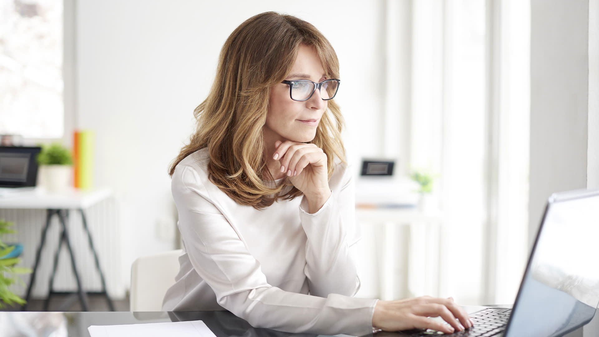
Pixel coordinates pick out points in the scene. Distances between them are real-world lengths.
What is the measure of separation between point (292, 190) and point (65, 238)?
6.92 ft

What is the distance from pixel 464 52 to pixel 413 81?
0.48m

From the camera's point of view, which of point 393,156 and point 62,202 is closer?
point 62,202

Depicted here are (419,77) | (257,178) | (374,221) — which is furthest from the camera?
(419,77)

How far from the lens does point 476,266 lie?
2.69m

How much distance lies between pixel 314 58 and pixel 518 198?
1605 mm

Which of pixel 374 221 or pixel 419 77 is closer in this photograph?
pixel 374 221

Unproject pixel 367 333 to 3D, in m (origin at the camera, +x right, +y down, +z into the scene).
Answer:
(0.12, 0.29, 0.86)

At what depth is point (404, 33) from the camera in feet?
10.8

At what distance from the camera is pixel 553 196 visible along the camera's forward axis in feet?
2.06

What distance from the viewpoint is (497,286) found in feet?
8.05

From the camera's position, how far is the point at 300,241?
1.28m

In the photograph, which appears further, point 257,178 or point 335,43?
point 335,43

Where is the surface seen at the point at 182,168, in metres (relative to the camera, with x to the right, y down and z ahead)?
(-0.28, 0.00, 1.18)

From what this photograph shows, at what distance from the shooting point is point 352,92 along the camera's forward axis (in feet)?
10.9

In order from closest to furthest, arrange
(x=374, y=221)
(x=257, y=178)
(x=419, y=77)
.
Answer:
(x=257, y=178) → (x=374, y=221) → (x=419, y=77)

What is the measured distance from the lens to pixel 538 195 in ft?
5.11

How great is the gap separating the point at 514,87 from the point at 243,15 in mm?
1833

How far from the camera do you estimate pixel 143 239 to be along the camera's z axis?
11.0 feet

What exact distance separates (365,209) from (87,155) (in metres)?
1.79

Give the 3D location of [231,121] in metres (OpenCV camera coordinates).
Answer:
(-0.18, -0.12, 1.26)

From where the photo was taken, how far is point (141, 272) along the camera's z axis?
140 centimetres

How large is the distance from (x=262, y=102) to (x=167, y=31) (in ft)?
7.71
